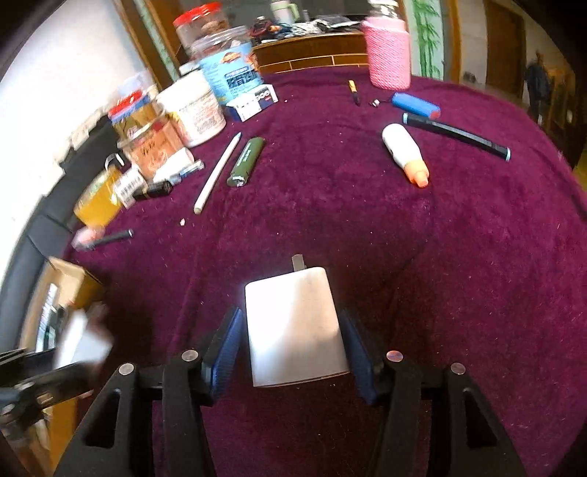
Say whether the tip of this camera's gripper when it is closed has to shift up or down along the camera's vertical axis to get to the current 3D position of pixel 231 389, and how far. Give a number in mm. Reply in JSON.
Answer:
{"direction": "down", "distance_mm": 46}

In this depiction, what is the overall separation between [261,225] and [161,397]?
14.2 centimetres

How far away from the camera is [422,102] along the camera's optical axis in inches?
8.64

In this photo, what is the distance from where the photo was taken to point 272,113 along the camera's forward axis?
30.3 centimetres

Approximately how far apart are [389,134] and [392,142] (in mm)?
10

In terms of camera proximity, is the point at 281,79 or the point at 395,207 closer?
the point at 395,207

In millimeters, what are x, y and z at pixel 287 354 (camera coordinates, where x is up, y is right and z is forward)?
(-48, -1, 99)

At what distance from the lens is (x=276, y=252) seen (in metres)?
0.161

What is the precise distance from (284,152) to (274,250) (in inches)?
5.04

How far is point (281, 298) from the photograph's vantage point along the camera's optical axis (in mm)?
112

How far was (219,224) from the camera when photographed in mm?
191

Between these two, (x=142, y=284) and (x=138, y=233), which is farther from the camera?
(x=138, y=233)

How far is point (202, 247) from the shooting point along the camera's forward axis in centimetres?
18.1

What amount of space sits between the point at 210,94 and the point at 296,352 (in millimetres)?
355

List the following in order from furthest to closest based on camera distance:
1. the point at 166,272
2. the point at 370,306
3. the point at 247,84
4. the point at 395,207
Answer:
the point at 247,84, the point at 166,272, the point at 395,207, the point at 370,306

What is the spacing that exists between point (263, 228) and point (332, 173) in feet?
0.268

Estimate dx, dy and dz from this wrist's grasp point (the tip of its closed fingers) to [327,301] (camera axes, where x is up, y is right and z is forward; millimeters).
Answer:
(13, 17, -23)

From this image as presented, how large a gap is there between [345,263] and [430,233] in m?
0.069

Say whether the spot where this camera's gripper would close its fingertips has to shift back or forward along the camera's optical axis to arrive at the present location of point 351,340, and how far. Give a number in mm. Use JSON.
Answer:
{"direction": "back", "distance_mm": 36}

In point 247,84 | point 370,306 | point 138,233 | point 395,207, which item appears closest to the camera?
point 370,306

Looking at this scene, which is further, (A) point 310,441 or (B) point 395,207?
(B) point 395,207

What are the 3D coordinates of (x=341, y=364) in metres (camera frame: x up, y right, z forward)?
(-0.050, 0.023, 0.091)

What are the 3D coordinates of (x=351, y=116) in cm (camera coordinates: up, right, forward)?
(18.1, 8.1, 25.0)

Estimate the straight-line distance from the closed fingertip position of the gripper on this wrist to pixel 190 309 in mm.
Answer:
78

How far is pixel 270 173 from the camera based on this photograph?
21.3 centimetres

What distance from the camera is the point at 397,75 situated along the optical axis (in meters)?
0.265

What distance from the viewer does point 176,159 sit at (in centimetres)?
25.0
